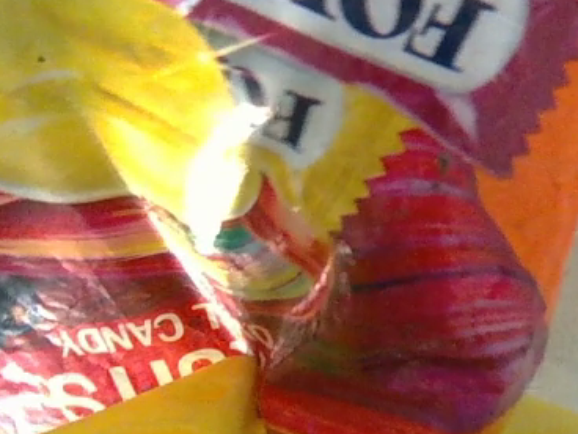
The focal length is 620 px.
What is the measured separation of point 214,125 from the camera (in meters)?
0.06

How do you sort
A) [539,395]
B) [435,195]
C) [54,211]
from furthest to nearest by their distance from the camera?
[539,395] → [54,211] → [435,195]

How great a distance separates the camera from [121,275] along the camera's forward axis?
8.6 centimetres

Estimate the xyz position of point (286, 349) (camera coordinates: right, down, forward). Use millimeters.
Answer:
(0, 14, 69)

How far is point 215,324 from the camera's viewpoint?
3.41 inches

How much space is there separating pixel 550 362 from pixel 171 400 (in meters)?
0.06

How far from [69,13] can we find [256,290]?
3.7 centimetres

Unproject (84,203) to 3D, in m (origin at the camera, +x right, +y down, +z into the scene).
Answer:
(-0.026, -0.002, 0.081)

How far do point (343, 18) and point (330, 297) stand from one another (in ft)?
0.09

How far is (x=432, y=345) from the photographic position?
58 millimetres

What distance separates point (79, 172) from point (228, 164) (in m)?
0.03

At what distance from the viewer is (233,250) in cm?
6.7

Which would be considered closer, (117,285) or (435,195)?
(435,195)

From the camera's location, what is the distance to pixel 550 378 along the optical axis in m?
0.10

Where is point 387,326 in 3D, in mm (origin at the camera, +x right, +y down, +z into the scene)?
(9, 10, 59)

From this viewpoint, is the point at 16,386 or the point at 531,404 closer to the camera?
the point at 531,404

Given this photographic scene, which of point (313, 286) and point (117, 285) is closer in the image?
point (313, 286)

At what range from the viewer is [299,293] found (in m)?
0.07

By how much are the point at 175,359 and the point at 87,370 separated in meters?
0.01

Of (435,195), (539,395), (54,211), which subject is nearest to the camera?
(435,195)

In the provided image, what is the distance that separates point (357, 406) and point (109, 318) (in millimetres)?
42

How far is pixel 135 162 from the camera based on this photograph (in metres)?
0.07

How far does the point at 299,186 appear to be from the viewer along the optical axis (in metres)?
0.06
